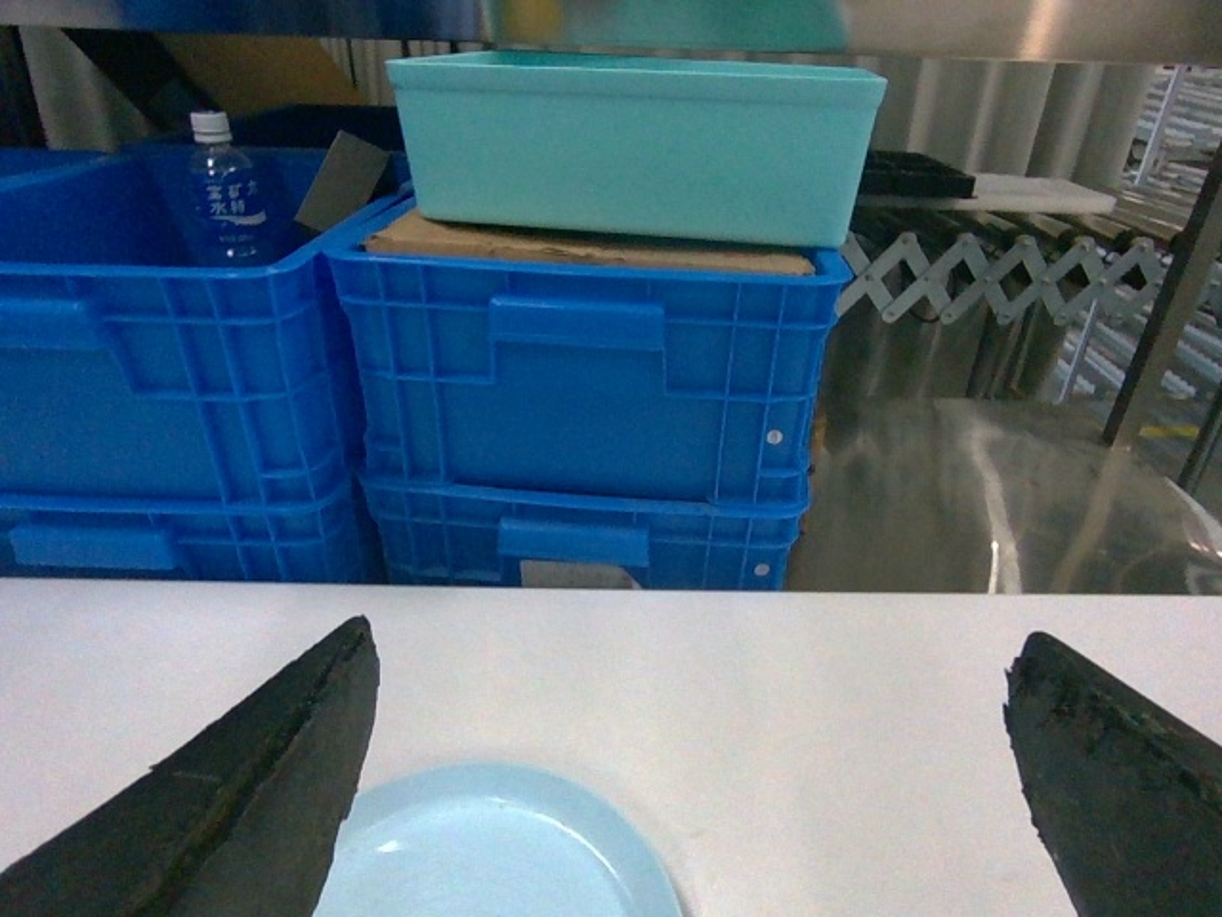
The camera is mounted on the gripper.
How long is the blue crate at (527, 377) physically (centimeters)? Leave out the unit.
28.9
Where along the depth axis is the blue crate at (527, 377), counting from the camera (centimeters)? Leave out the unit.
48.2
